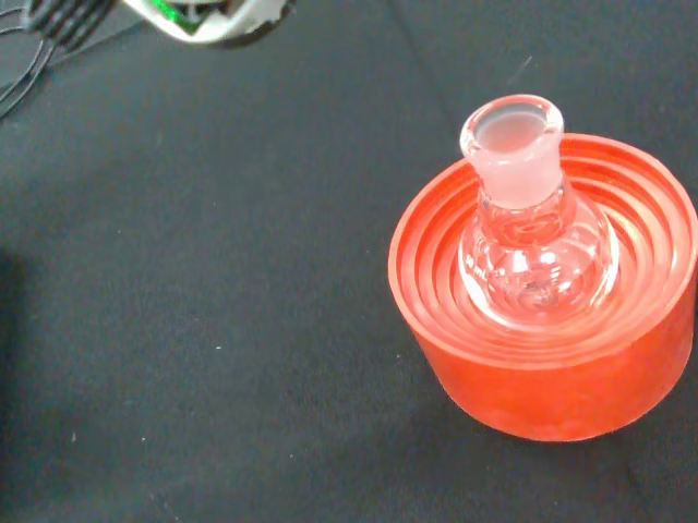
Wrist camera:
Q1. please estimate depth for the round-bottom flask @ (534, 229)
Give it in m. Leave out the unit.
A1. 0.197

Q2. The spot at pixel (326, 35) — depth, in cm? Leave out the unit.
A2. 40.4

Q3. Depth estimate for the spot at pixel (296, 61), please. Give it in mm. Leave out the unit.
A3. 398

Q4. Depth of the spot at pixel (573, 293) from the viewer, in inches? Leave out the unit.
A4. 8.0

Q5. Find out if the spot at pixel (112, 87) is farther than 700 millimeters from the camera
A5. no

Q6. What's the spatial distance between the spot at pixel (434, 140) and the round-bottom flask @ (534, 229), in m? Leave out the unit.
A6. 0.137

